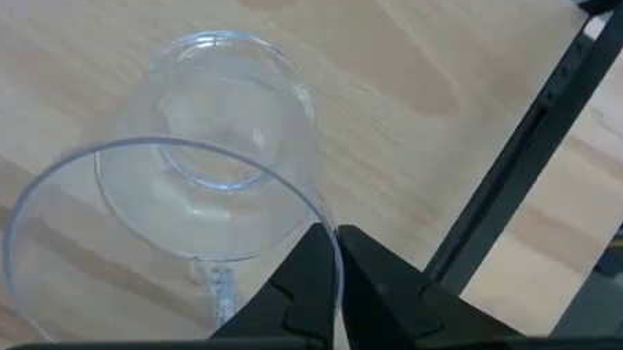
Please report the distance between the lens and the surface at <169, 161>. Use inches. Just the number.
7.0
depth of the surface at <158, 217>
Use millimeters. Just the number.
177
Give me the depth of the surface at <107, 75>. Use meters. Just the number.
0.199
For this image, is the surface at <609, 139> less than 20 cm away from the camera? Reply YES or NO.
NO
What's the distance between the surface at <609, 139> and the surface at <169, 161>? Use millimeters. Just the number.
366
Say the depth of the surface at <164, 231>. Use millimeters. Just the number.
177
